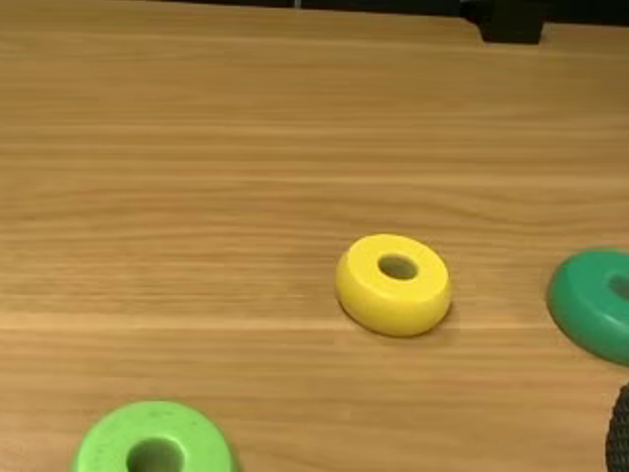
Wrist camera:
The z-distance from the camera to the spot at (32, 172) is 0.382 metres.
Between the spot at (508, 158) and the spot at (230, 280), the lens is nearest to the spot at (230, 280).
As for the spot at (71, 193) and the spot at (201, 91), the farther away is the spot at (201, 91).
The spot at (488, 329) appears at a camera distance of 0.340 metres.
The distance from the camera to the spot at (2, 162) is 0.386 metres.
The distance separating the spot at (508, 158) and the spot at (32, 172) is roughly 0.268 metres.
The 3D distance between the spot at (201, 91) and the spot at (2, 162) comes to 0.138 metres.
